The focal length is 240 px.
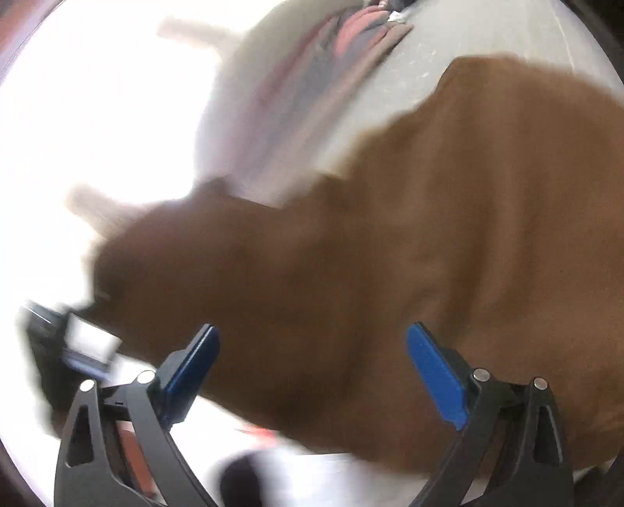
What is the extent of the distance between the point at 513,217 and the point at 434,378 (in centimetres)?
11.7

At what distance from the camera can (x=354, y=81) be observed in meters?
0.435

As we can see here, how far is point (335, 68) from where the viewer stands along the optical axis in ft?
1.454

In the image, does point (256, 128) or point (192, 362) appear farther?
point (256, 128)

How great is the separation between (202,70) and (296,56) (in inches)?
9.12

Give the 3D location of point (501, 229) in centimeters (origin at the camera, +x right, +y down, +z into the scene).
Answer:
(12.5, -2.1, 12.1)

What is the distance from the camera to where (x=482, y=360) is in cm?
10.7

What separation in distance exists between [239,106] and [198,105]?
0.107 m

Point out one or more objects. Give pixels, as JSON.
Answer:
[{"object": "brown cloth", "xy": [429, 233]}]

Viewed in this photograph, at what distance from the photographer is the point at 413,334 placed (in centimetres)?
10.4

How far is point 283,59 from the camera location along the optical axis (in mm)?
427

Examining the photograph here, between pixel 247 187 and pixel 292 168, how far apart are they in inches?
7.03

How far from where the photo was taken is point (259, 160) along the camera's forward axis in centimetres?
62.9

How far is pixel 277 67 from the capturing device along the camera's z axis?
1.450ft

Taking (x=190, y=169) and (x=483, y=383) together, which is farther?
(x=190, y=169)

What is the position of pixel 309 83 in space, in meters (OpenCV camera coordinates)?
(-0.007, -0.443, 0.478)

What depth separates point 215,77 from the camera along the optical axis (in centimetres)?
41.7

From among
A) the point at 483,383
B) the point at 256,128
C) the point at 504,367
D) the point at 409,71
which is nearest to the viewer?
the point at 483,383
